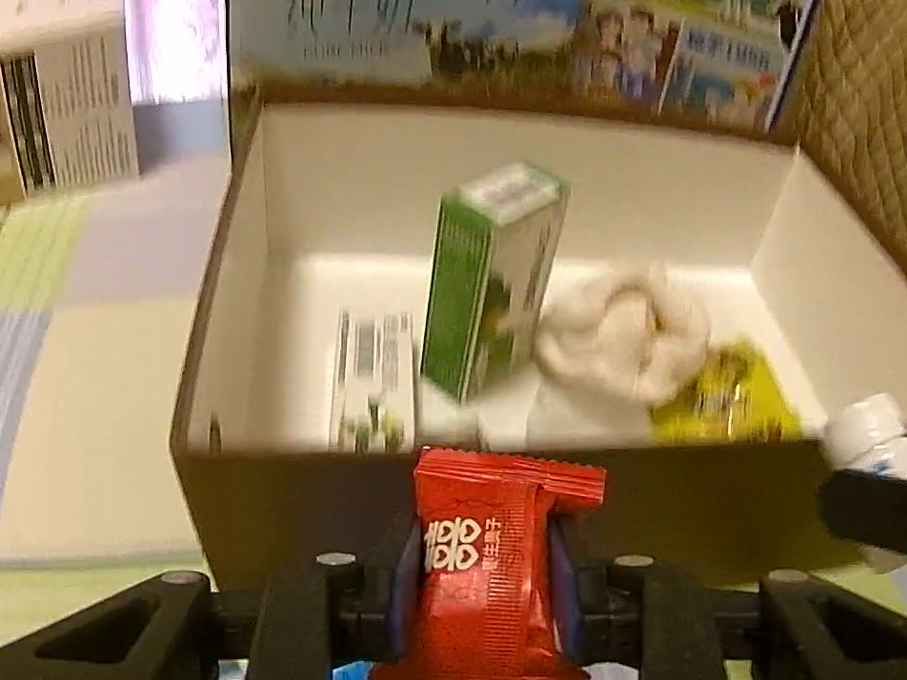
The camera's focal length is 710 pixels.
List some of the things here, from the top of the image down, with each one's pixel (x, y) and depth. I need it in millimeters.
green white box: [497, 236]; 296 mm
white fabric bundle: [615, 348]; 344 mm
yellow snack packet: [735, 395]; 380 mm
small white box: [373, 406]; 328 mm

